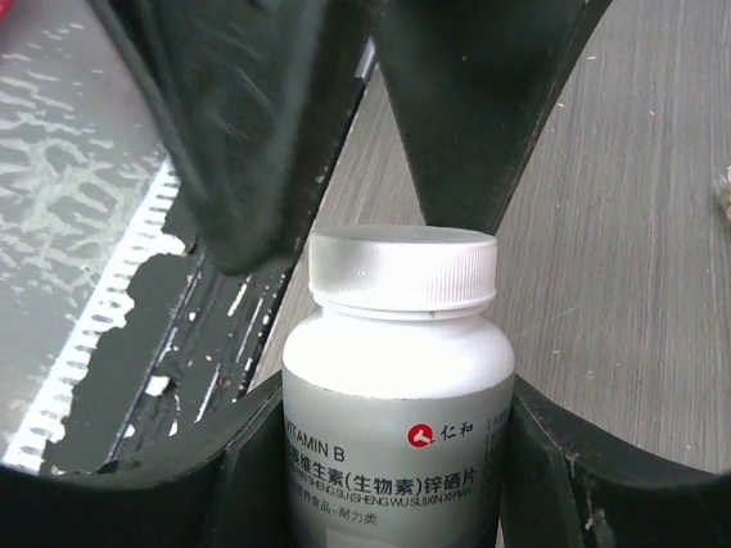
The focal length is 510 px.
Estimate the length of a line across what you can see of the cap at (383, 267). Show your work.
Physical size ≈ 3.8 cm
Endpoints: (309, 265), (495, 271)
Size in the image = √((495 − 309)² + (271 − 265)²) = 186 px
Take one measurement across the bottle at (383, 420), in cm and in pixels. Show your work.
Physical size ≈ 4.5 cm
Endpoints: (285, 420), (506, 420)
Size in the image = 506 − 285 = 221 px
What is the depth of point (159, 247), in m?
0.35
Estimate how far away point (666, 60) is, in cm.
38.5
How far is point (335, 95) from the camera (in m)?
0.06
